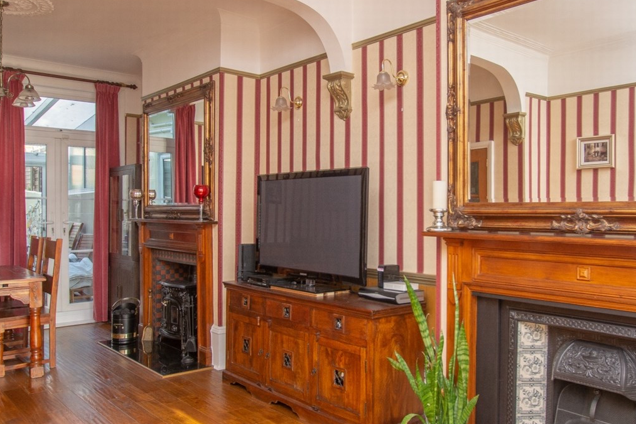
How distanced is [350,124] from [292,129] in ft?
2.38

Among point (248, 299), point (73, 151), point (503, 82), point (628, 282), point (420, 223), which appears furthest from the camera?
point (73, 151)

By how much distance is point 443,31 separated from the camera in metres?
2.86

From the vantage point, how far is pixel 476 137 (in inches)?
104

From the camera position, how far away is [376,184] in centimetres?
382

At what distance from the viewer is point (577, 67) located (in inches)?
88.5

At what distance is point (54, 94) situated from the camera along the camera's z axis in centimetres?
677

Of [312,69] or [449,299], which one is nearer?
[449,299]

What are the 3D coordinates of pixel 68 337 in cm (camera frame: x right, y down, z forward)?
(-249, 129, 613)

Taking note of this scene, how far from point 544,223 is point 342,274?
155cm

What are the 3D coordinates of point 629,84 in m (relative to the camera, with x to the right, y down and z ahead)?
(1.17, -0.48, 2.08)

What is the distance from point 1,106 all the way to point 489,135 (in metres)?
5.47

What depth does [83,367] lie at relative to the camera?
4.93 meters

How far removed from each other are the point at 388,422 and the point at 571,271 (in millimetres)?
1440

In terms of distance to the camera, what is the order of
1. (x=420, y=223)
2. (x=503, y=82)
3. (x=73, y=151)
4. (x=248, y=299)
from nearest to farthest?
(x=503, y=82) < (x=420, y=223) < (x=248, y=299) < (x=73, y=151)

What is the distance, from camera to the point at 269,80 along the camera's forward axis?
496 cm

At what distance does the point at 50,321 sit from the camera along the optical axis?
495cm

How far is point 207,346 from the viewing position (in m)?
4.92

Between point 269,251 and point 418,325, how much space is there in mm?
1669

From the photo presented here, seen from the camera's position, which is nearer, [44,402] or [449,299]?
[449,299]

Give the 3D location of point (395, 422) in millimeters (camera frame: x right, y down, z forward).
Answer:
(443, 1188, 3161)

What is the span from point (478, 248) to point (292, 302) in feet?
4.69
